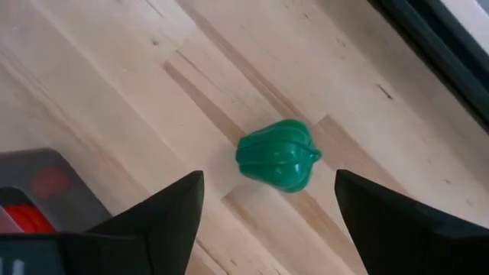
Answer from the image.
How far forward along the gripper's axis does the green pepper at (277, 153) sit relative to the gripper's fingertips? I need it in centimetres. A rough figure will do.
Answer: 5
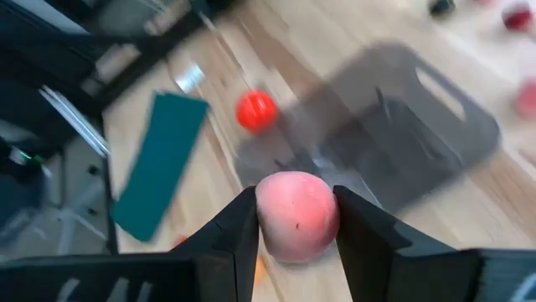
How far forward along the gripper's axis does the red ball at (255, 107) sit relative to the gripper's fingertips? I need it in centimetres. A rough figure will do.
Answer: 26
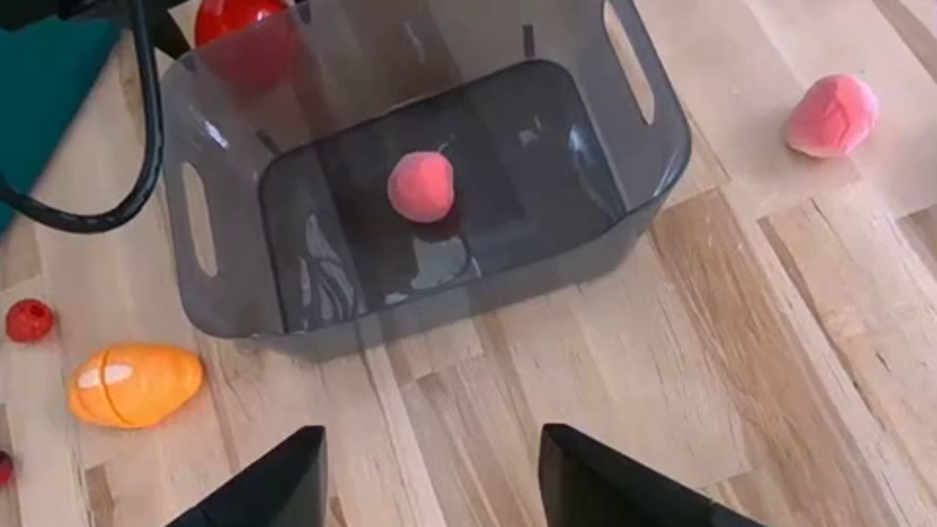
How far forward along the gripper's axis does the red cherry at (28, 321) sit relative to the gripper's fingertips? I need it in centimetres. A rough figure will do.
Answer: 24
